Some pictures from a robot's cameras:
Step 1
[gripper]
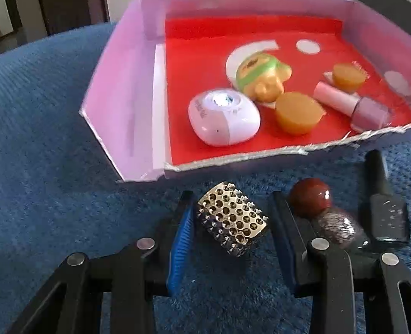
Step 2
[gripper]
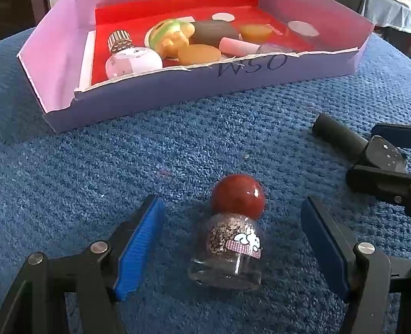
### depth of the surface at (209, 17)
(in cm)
27.2 centimeters

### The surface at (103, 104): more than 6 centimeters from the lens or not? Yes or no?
yes

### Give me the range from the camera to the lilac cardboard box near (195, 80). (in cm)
14.4 centimeters

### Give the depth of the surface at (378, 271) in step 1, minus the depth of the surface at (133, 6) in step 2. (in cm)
-18.2 centimeters

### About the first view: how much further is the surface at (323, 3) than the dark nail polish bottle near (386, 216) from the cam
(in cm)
11.7 centimeters

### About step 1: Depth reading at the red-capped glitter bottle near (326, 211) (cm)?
11.0 centimeters

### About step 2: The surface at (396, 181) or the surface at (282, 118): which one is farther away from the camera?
the surface at (282, 118)

